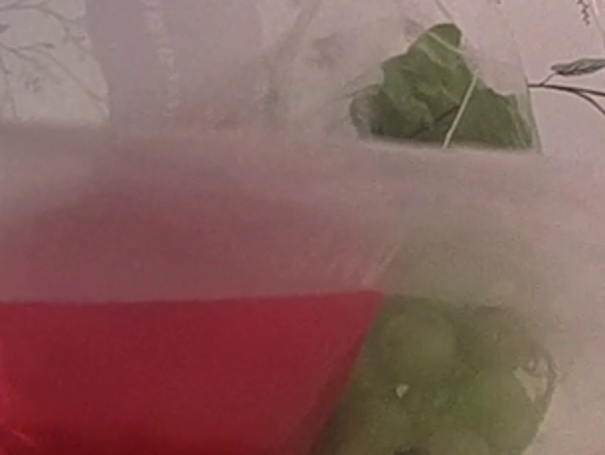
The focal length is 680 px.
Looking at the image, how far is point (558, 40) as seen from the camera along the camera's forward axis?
246 millimetres

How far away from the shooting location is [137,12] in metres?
0.309

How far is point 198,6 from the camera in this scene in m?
0.299

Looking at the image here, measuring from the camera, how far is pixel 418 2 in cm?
26.6

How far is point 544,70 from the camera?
9.69 inches

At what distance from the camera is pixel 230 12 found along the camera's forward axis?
29.3cm

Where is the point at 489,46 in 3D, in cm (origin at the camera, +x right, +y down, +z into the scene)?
(7.6, -6.9, 25.6)

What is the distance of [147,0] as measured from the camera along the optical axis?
31.0 cm

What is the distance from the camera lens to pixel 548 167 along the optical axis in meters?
0.237

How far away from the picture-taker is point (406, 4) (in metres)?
0.269
